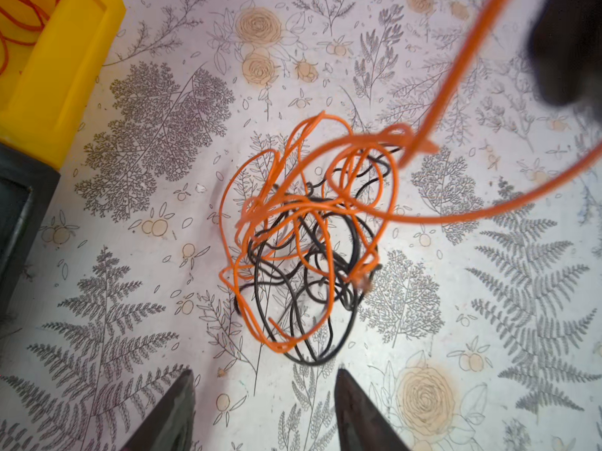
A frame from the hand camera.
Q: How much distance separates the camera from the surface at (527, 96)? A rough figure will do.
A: 26 centimeters.
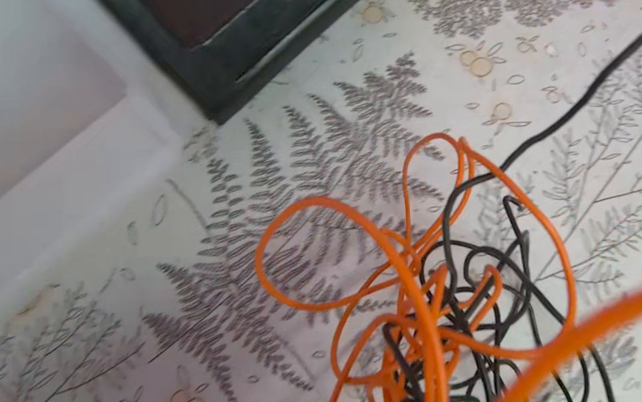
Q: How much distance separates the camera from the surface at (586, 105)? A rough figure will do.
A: 19 centimeters.
